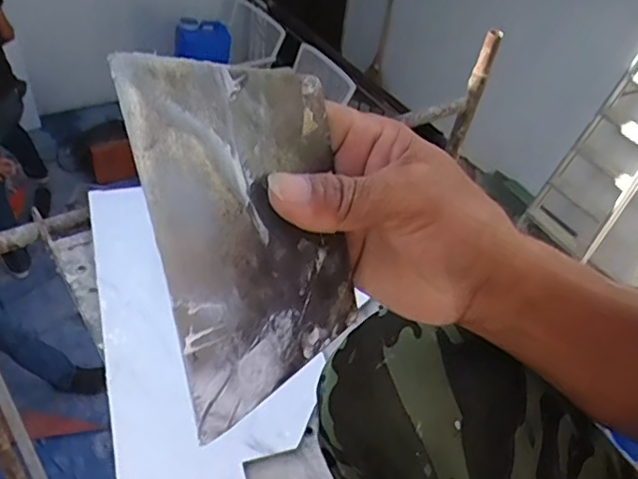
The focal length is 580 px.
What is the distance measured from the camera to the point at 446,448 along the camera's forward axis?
0.974 ft

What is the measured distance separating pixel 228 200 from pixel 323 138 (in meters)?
0.058

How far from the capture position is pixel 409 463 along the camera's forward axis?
30.0cm

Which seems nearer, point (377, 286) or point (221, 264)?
point (221, 264)

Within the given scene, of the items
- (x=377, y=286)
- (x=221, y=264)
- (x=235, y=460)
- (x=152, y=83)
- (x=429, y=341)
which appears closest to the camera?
(x=152, y=83)

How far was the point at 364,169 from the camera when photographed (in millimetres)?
258

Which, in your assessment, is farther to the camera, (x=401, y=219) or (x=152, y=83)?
(x=401, y=219)

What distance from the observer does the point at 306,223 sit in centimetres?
23.6

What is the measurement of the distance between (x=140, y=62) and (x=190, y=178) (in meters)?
0.043

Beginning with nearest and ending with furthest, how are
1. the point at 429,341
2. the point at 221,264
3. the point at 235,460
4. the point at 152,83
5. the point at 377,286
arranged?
the point at 152,83 → the point at 221,264 → the point at 377,286 → the point at 429,341 → the point at 235,460

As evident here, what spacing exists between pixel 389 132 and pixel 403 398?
13.6 cm

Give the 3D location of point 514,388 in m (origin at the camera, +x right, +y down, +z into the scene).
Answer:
(0.105, 0.080, 0.309)

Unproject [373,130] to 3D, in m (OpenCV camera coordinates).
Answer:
(0.024, -0.048, 0.257)

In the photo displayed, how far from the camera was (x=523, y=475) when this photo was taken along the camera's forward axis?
30.6 centimetres

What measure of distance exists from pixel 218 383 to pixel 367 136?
123 millimetres

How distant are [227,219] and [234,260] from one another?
17mm

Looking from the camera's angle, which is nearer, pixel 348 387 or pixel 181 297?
pixel 181 297

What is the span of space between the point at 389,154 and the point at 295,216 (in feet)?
0.177

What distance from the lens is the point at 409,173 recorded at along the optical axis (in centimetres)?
23.6

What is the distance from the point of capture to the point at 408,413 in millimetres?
296

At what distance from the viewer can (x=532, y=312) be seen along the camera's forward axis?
0.275 meters

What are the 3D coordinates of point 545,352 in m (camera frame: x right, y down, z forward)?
(0.122, 0.060, 0.310)

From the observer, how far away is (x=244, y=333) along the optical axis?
0.764 feet
